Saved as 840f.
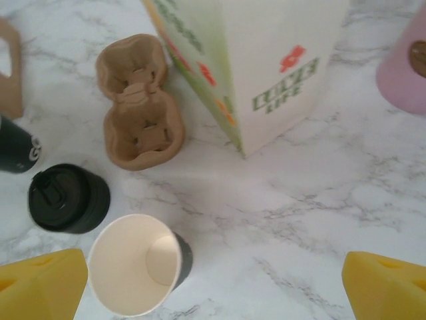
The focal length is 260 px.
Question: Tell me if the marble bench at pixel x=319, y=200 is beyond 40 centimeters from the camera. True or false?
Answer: false

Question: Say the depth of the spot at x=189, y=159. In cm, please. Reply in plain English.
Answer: Around 37.7 centimeters.

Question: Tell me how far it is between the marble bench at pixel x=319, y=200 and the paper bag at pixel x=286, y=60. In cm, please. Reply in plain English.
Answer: 19.3 centimeters

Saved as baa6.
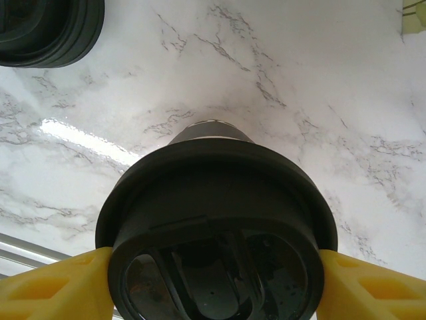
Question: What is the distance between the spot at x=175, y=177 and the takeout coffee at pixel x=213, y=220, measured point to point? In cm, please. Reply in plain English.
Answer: It's about 2.1 centimeters.

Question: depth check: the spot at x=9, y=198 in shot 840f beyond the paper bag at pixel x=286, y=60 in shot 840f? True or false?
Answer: true

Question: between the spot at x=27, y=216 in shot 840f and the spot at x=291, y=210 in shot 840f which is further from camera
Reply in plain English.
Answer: The spot at x=27, y=216 in shot 840f, I'd say.

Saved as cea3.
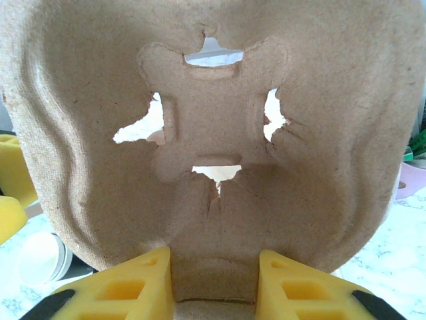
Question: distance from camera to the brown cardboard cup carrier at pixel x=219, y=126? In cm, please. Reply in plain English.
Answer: Approximately 11.0 centimeters.

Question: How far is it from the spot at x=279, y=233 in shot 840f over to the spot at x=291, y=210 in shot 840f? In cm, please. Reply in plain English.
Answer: Somewhere around 3.2 centimeters.

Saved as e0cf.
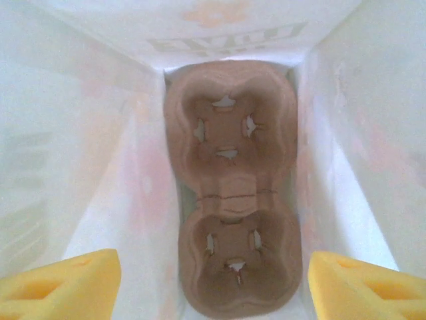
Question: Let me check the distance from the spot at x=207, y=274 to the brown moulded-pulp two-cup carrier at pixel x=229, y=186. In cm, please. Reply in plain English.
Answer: Roughly 9.0 centimeters in a straight line.

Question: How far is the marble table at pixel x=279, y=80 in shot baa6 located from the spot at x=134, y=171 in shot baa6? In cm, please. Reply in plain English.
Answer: Looks like 15.1 centimeters.

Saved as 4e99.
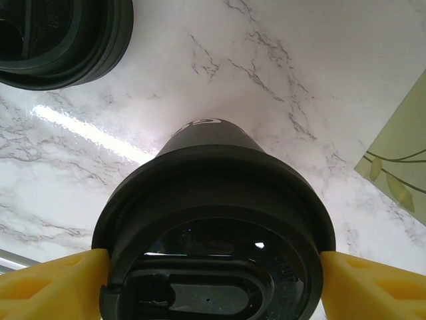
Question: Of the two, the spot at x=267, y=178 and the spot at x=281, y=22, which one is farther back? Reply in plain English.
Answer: The spot at x=281, y=22 lies farther out.

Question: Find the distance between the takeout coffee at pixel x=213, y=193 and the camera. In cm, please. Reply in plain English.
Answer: 7.5 centimeters or so.

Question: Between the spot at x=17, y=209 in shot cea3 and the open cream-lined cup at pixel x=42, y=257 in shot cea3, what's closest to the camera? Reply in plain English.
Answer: The spot at x=17, y=209 in shot cea3 is closer to the camera.

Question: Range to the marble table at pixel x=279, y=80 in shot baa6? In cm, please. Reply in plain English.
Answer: It's roughly 19.7 centimeters from the lens.

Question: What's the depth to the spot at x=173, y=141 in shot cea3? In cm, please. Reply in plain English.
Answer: Roughly 11.2 centimeters.

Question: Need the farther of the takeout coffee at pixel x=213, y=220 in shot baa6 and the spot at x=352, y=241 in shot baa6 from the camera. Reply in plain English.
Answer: The more distant is the spot at x=352, y=241 in shot baa6.

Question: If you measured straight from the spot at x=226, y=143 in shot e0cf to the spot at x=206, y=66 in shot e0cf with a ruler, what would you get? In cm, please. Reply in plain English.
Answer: The distance is about 8.1 centimeters.

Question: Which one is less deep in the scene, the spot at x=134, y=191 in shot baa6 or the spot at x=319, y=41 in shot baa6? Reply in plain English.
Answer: The spot at x=134, y=191 in shot baa6 is nearer.

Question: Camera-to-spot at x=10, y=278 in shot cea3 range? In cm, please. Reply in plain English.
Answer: Roughly 59.4 centimeters from the viewpoint.

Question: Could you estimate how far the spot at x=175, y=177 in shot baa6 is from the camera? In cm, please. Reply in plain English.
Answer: 8.1 centimeters or so.

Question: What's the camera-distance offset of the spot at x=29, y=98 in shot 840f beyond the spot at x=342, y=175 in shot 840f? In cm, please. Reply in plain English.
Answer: The gap is 12.8 centimeters.

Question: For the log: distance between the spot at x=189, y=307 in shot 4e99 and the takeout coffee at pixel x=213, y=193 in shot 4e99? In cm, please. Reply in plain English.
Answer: It comes to 3.9 centimeters.

